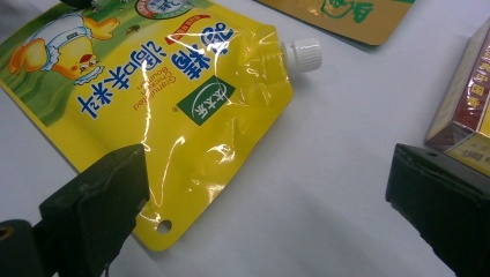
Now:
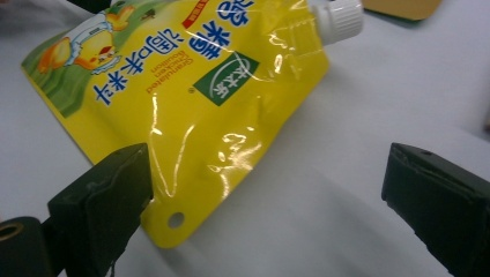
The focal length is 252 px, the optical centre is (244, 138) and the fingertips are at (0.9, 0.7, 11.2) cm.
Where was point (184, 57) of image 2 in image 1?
[167, 74]
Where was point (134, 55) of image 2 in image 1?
[119, 70]
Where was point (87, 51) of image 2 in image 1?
[66, 58]
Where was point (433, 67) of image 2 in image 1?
[387, 87]
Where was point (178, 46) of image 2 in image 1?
[161, 61]
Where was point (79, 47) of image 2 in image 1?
[56, 53]
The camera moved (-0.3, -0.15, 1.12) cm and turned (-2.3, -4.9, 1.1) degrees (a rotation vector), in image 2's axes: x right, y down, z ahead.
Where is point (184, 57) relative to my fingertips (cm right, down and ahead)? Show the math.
Same point in image 1: (167, 74)
Lens distortion: small
Corrected for the turn = (167, 74) rotated by (2.3, 4.9, -1.1) degrees = (188, 66)
Parallax in y = 66 − 57 = 9 px, too small to triangulate
Estimated depth ≈ 13.8 cm
Right of the camera = (x − centre x) × depth / focal length = (184 − 244) × 13.8 / 252 = -3.3 cm
Down from the camera = (y − centre y) × depth / focal length = (57 − 138) × 13.8 / 252 = -4.4 cm
From the fingertips = (right, down, depth) − fingertips = (-3.3, -4.4, 13.8) − (0.9, 0.7, 11.2) = (-4.2, -5.1, 2.6) cm
Would closing now pinch that exact spot? no
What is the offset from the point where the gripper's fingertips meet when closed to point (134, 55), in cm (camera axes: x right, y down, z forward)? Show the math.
Same point in image 1: (119, 70)
Lens distortion: small
Corrected for the turn = (119, 70) rotated by (2.3, 4.9, -1.1) degrees = (142, 64)
Parallax in y = 64 − 55 = 9 px, too small to triangulate
Estimated depth ≈ 14.3 cm
Right of the camera = (x − centre x) × depth / focal length = (134 − 244) × 14.3 / 252 = -6.2 cm
Down from the camera = (y − centre y) × depth / focal length = (55 − 138) × 14.3 / 252 = -4.7 cm
From the fingertips = (right, down, depth) − fingertips = (-6.2, -4.7, 14.3) − (0.9, 0.7, 11.2) = (-7.1, -5.4, 3.1) cm
Would closing now pinch that exact spot? no
